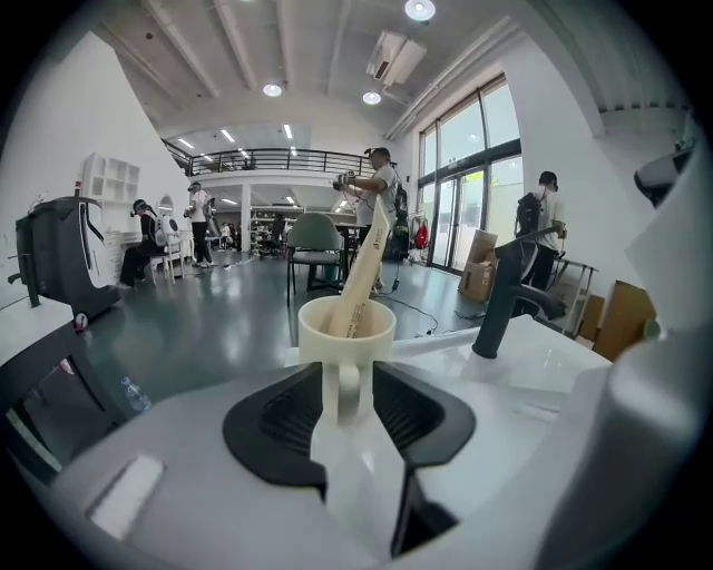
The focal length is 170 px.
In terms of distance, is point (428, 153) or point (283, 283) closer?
point (283, 283)

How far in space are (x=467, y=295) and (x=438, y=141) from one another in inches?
176.73

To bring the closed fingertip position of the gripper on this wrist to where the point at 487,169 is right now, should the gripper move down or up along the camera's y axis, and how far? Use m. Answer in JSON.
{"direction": "up", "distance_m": 2.251}

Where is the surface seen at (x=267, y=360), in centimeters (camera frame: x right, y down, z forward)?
(-45.1, 42.0, 78.5)

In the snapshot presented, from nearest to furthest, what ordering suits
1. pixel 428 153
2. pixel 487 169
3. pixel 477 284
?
pixel 477 284 < pixel 487 169 < pixel 428 153

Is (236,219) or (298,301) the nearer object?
(298,301)

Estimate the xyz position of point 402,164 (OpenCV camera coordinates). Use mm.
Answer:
(1786, -4224, 5216)

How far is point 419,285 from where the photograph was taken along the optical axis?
254.1cm

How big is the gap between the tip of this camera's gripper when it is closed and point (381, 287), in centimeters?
221.2

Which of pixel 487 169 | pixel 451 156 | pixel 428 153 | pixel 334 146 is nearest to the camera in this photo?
pixel 487 169

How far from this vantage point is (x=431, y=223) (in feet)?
14.176

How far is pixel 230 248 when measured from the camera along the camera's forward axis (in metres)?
5.308

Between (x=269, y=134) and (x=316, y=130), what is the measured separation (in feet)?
6.464

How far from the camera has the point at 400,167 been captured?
5363mm

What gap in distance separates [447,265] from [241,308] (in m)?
4.216

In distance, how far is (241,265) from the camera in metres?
3.063

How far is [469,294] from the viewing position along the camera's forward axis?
2.133m

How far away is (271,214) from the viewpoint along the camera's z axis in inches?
228.51

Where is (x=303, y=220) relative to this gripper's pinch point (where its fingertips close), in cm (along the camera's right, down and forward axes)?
(-37.4, -49.8, 106.4)

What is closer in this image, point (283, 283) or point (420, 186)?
point (283, 283)

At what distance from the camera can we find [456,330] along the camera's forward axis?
3.970 ft

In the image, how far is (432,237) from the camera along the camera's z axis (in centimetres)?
430.5

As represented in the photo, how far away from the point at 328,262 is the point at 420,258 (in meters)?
3.925

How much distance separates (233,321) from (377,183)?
1.793 metres

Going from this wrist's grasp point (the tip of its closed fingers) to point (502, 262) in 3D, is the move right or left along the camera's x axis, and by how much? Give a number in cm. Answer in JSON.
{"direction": "right", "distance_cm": 20.9}

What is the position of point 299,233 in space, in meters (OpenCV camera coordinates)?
(-0.407, -0.361, 1.208)

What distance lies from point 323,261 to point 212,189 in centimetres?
611.6
